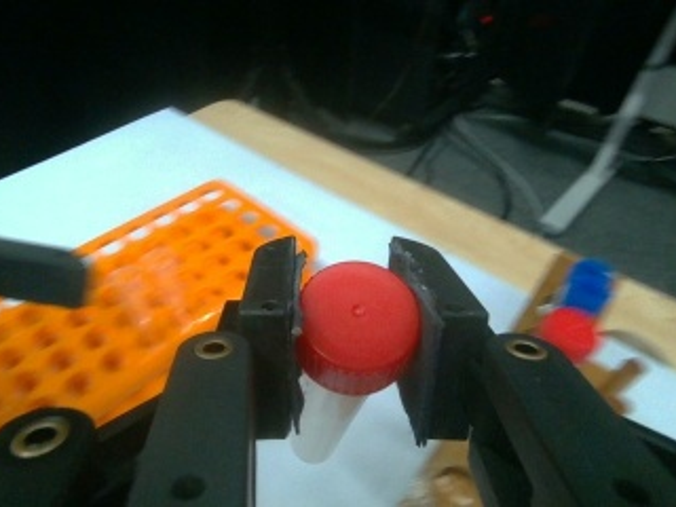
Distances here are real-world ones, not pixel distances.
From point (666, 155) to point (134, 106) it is 1.78 m.
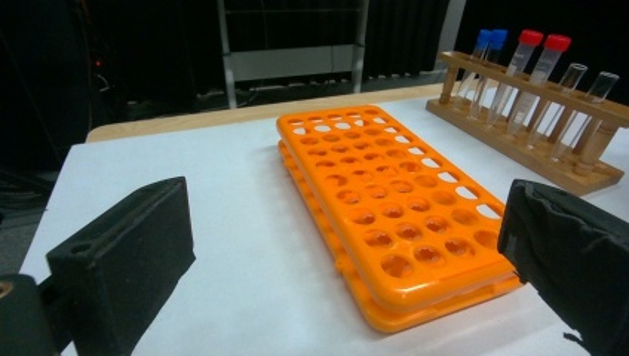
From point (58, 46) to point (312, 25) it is 1.35 m.
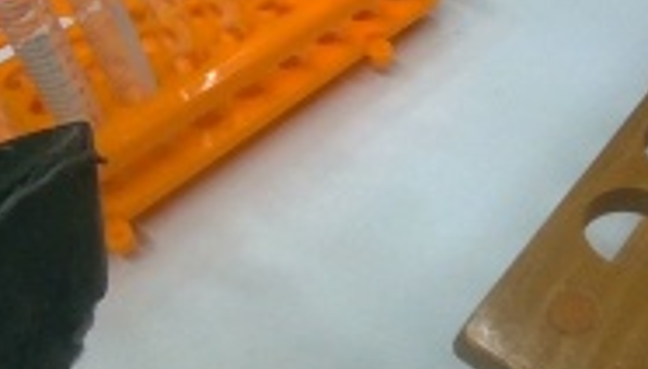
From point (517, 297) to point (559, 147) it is 0.15 m.
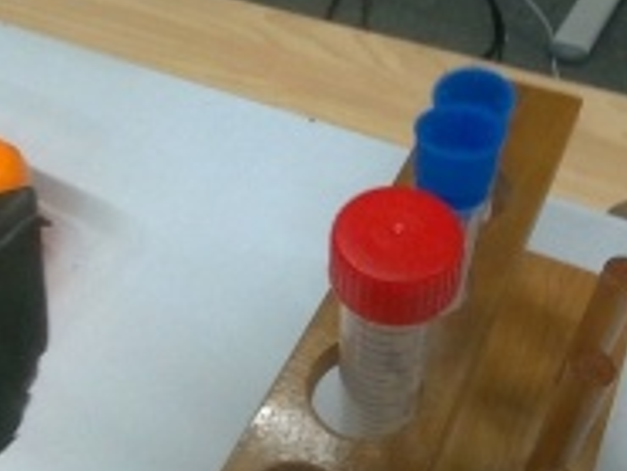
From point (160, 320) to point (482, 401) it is 0.11 m.
